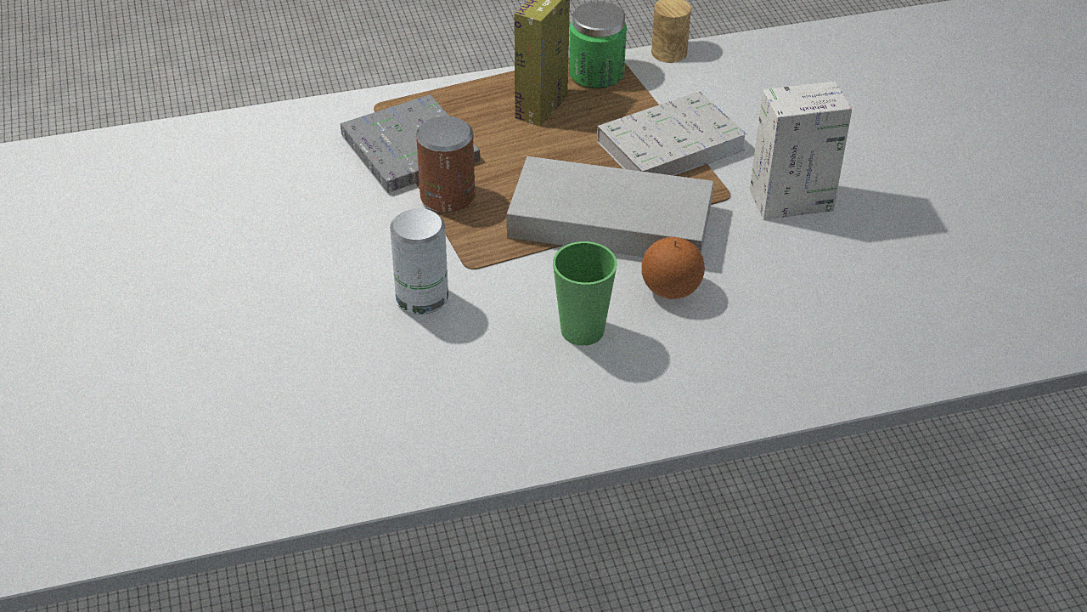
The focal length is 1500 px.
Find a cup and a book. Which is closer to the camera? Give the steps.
Cup: at (580, 297), depth ~ 175.0 cm
Book: at (672, 136), depth ~ 207.2 cm
Depths: 175.0 < 207.2
Answer: cup
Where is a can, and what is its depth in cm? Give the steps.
Pixel: (446, 164)
Opposite edges: (444, 116), (447, 211)
Span in pixels = sqrt((447 - 444)**2 + (211 - 116)**2) = 95 px
Actual span ~ 12.5 cm
Distance from the camera = focal length * actual span / span in pixels = 1500 * 12.5 / 95 = 197.4 cm
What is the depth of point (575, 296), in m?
1.750
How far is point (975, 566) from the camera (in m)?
2.344
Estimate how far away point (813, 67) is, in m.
2.251
